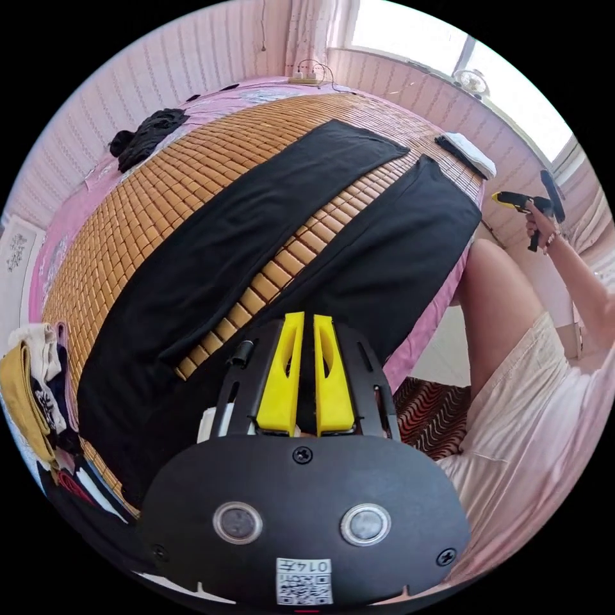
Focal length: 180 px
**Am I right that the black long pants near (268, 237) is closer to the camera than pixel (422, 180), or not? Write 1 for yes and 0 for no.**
1

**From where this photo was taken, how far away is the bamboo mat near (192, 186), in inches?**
10.6 inches from the camera.

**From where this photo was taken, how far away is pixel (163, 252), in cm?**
Looks like 22.5 centimeters.

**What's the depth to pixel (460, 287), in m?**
Estimated at 0.335 meters.

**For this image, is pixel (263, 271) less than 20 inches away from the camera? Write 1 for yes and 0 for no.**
1

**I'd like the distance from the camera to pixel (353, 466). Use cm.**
Roughly 4.3 centimeters from the viewpoint.

